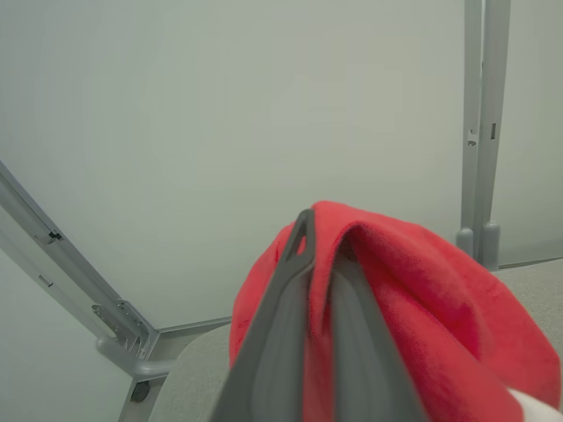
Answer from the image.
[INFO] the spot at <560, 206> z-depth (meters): 0.617
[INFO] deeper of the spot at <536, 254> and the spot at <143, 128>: spot at <536, 254>
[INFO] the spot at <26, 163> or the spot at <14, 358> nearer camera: spot at <14, 358>
